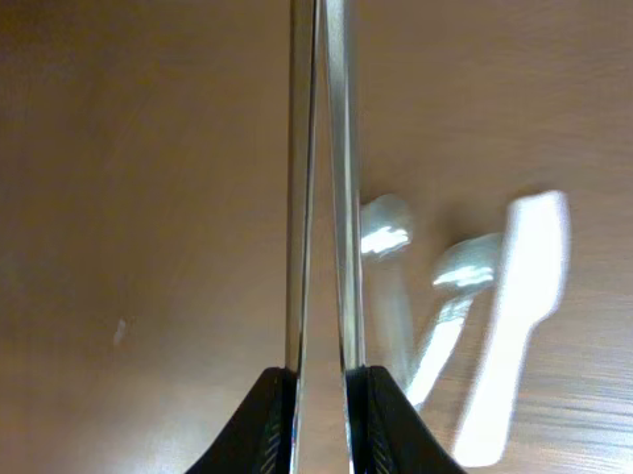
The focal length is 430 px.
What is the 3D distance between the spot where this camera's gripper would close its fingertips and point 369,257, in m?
0.18

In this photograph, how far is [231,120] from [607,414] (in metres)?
0.30

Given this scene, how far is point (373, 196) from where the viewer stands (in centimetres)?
26.4

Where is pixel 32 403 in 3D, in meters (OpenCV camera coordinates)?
(-0.212, 0.124, 0.322)

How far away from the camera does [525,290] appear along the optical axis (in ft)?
0.83

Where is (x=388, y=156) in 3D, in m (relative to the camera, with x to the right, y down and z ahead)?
(0.044, -0.049, 0.260)

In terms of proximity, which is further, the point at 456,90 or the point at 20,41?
the point at 20,41

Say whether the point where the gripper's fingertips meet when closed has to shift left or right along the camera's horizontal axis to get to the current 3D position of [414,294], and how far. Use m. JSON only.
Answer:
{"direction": "right", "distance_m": 0.059}

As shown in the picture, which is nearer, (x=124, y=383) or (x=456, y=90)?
(x=456, y=90)

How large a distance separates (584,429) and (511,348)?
0.07 meters

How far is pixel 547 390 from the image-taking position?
258 millimetres

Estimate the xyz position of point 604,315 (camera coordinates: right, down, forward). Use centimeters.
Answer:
(17.2, 4.7, 24.8)

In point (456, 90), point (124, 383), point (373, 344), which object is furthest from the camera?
point (124, 383)

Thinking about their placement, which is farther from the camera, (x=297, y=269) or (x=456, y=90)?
(x=297, y=269)

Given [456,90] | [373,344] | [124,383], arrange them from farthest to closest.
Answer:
1. [124,383]
2. [373,344]
3. [456,90]

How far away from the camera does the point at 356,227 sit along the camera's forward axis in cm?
26.8

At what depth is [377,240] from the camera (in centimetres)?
26.6

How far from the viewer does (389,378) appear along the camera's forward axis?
0.277 feet

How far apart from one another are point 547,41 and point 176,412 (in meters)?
0.34

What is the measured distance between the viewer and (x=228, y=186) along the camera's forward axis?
27.9 cm

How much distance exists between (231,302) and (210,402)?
0.07 meters

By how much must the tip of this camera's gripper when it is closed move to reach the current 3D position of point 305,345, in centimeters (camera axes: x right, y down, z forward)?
(-0.9, 3.7, 18.6)

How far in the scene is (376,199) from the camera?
264mm

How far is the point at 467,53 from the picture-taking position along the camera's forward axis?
0.25m

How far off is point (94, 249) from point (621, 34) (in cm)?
35.3

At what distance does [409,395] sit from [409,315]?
5.3cm

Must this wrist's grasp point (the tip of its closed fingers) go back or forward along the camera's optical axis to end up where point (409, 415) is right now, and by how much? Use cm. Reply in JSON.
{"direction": "back", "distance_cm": 2.6}
